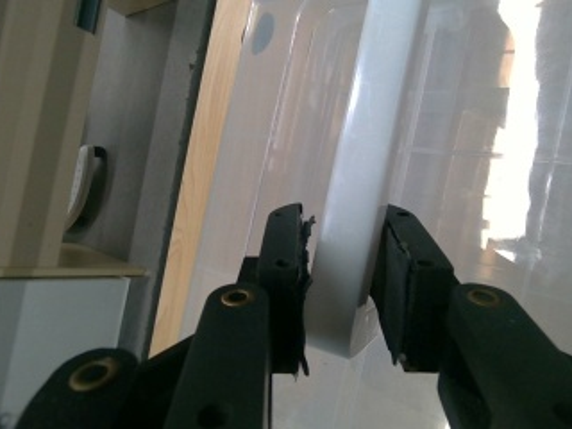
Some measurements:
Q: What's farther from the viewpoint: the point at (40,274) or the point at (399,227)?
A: The point at (40,274).
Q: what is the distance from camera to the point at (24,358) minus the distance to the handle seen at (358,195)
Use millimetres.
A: 1129 mm.
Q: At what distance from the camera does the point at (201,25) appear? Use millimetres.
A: 1499 mm.
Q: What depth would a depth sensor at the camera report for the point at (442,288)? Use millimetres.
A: 79 mm.
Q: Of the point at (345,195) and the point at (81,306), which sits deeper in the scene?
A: The point at (81,306).
